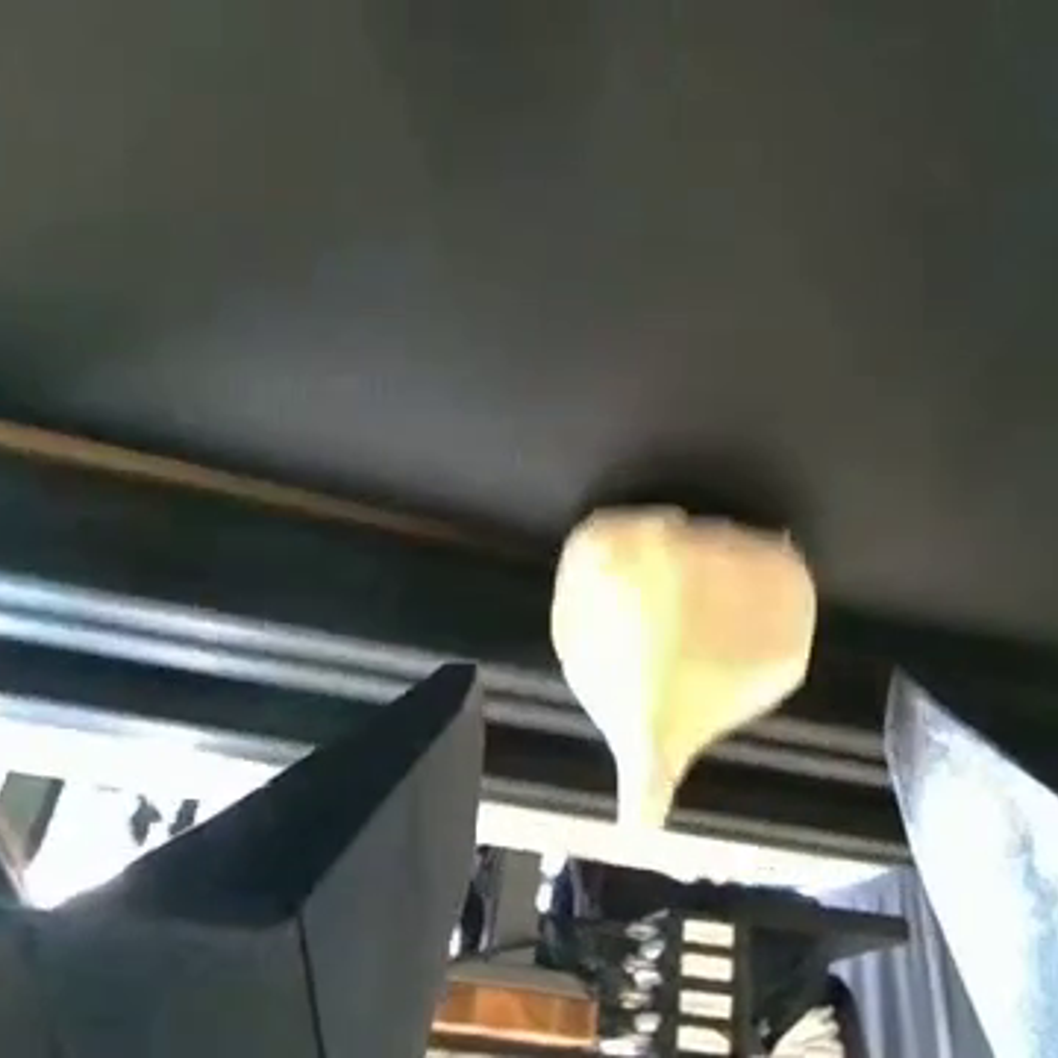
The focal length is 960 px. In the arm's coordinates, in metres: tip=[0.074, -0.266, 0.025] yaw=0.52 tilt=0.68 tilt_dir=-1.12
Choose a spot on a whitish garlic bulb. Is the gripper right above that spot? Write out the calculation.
Whitish garlic bulb: pixel (677, 627)
Going straight down, the gripper lands at: (690, 661)
Error right in the picture: about -0.002 m
Error up in the picture: about 0.001 m
Picture right, in the arm's axes = (cos(yaw), sin(yaw)) = (cos(0.52), sin(0.52)) = (0.868, 0.497)
Picture up, in the arm's axes = (-sin(yaw), cos(yaw)) = (-0.497, 0.868)
Move = error right * picture right + error up * picture up = -0.002 * (0.868, 0.497) + 0.001 * (-0.497, 0.868) = (-0.002, 0.000) m
Goal = tip + move = (0.074, -0.266) + (-0.002, 0.000) = (0.072, -0.266) m
Length of the move = sqrt((-0.002)^2 + 0.000^2) = 0.002 m
Lined up (within 0.02 m)? 0.002 < 0.02, so yes
